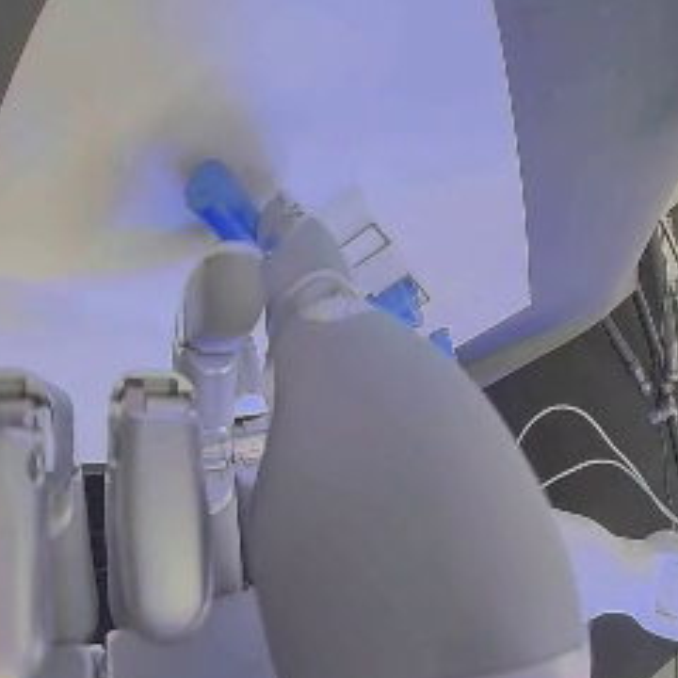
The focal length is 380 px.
Find which of the spot at pixel (512, 227) and the spot at pixel (156, 235) lies farther from the camera. Answer: The spot at pixel (512, 227) is deeper.
What's the z-distance of the spot at pixel (69, 264) from the camera? Answer: Depth: 11.4 cm.
Estimate depth: the spot at pixel (176, 272). Answer: Somewhere near 14.2 cm.
how far apart the spot at pixel (69, 264) and the spot at pixel (512, 227) Answer: Approximately 23.0 cm.
Hey, which is nearer the camera, the spot at pixel (379, 289) or the spot at pixel (326, 83)? Answer: The spot at pixel (326, 83), it seems.
